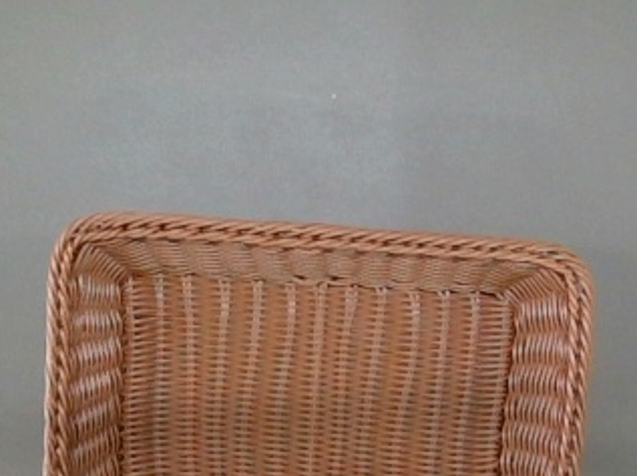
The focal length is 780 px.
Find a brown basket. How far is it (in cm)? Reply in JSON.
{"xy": [298, 410], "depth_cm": 55.4}
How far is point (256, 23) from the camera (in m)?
0.527
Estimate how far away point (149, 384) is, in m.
0.551
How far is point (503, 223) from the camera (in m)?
0.544
